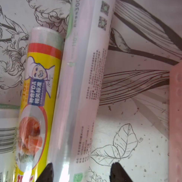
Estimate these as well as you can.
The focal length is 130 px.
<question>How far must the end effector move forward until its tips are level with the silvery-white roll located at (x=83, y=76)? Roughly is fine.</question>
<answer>0.06 m.</answer>
